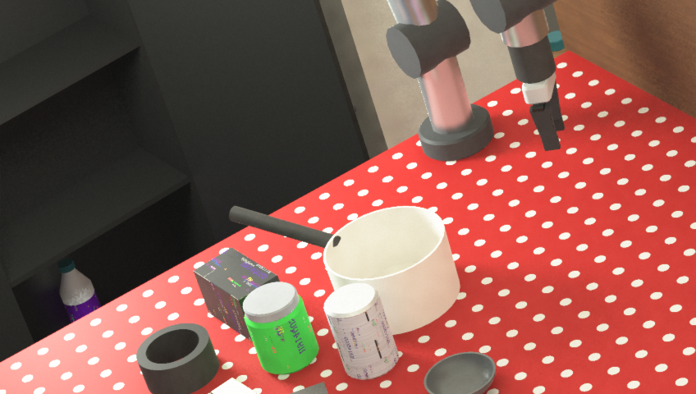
Find the distance between the can near <361, 331> and the camera. [feet] Leave out the unit.
Answer:
10.6
What's the real length of the can near <361, 331>, longest dimension (feet)? Leave out the unit.
Answer:
0.4
Compute the depth of the bowl near <460, 374> in camera coordinates. [feet] Leave out the unit.
Answer:
10.5
Do you know how wide the can near <361, 331> is (feet)? Leave out the unit.
Answer:
0.2
Please give distance of the can near <361, 331> from the pot near <382, 255>. [feet] Leave out the unit.
Answer:
0.8
Quick one: depth of the pot near <382, 255> (feet)? Leave out the unit.
Answer:
11.3
Now find how far the bowl near <460, 374> is from the box near <231, 286>. [feet] Leave out the unit.
Answer:
1.2
